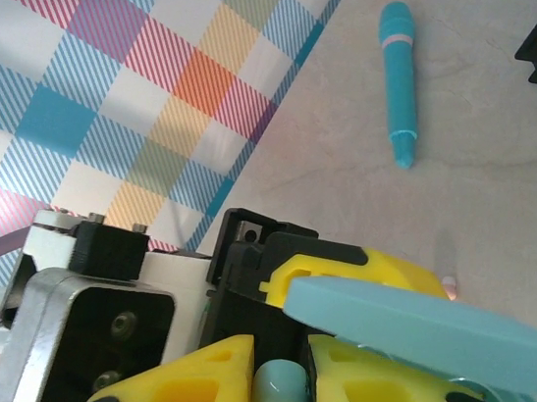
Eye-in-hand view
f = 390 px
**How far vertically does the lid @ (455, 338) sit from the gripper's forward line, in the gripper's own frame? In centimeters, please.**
up 2.6 centimetres

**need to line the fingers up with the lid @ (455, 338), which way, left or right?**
right

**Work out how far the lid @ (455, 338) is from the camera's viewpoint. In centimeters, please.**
6.3 centimetres

